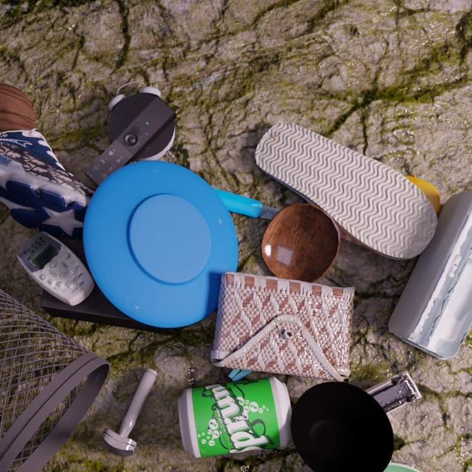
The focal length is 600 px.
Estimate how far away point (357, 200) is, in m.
0.80
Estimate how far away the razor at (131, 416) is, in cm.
80.5
